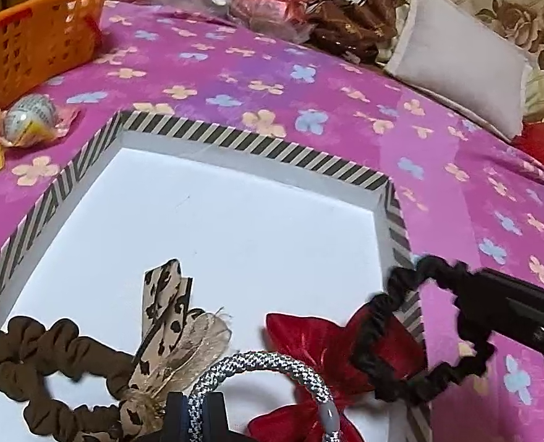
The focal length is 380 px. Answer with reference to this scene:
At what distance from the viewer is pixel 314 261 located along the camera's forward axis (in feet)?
0.85

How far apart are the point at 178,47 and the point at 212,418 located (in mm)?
571

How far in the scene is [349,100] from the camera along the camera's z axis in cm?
53.3

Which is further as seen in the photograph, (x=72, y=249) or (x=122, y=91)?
(x=122, y=91)

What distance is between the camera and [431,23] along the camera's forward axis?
87.5 cm

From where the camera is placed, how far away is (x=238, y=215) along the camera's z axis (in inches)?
10.67

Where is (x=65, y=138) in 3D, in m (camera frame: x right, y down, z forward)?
(-0.180, -0.083, 0.303)

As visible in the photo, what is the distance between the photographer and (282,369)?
12.9 centimetres

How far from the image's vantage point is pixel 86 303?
0.19 m

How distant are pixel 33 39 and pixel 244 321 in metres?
0.39

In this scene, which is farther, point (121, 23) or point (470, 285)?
point (121, 23)

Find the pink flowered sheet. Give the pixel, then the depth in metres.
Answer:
[258, 96], 0.454 metres

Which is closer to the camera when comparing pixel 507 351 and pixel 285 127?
pixel 507 351

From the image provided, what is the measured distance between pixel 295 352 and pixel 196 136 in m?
0.19

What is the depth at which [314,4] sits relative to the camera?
87.1 cm

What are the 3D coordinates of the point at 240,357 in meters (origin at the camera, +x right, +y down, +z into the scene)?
(-0.010, 0.048, 0.127)

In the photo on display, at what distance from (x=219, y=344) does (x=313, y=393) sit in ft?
0.23

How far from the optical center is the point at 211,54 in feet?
1.77
